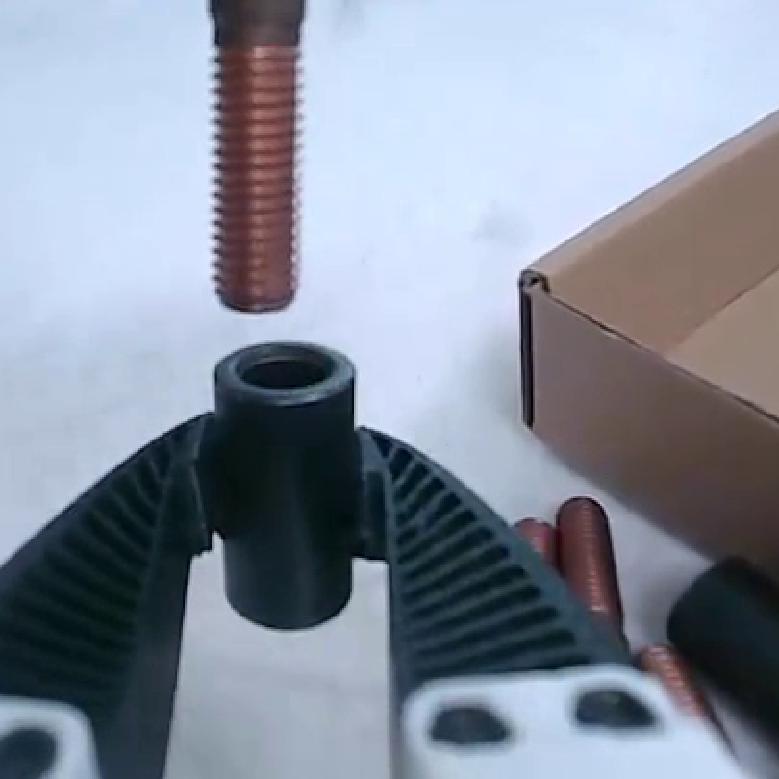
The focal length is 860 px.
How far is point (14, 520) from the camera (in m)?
0.22
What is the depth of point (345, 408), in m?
0.12
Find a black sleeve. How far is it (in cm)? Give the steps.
Position in the image: (281, 479)
Edge pixels: (278, 343), (278, 628)
Apparent span = 628 - 343 = 285 px
True span ≈ 4.2 cm
Depth = focal length · true span / apparent span = 860 · 4.2 / 285 = 12.7 cm
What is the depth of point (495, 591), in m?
0.10
